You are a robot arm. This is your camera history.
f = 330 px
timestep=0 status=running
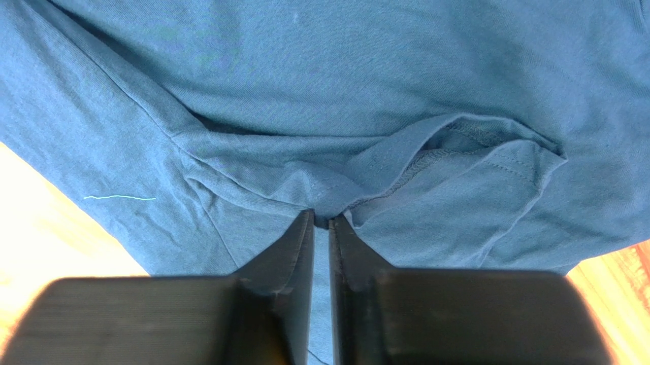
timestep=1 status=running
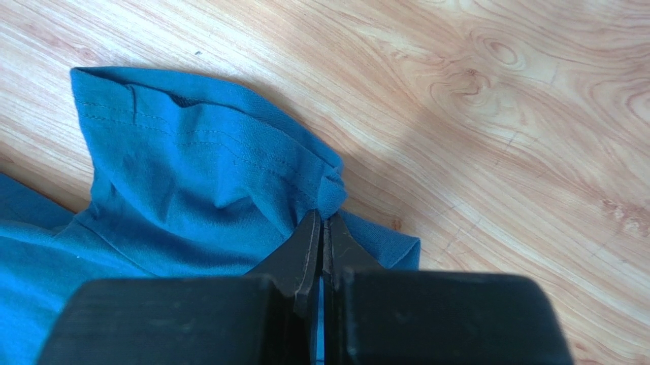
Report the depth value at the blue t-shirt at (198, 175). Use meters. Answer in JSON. {"estimate_m": 0.166}
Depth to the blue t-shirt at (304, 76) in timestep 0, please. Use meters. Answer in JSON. {"estimate_m": 0.164}
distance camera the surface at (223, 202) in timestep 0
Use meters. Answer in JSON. {"estimate_m": 0.187}
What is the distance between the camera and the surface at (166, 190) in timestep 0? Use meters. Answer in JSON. {"estimate_m": 0.187}
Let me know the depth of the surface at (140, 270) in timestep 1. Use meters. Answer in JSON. {"estimate_m": 0.177}
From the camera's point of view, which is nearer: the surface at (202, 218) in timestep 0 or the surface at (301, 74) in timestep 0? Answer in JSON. {"estimate": "surface at (301, 74) in timestep 0"}
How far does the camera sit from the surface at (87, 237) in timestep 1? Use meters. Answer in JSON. {"estimate_m": 0.169}
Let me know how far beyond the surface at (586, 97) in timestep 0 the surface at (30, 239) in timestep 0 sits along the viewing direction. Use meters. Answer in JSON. {"estimate_m": 0.048}
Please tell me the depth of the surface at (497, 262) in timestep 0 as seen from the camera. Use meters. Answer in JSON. {"estimate_m": 0.201}
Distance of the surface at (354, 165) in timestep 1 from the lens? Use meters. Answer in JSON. {"estimate_m": 0.162}
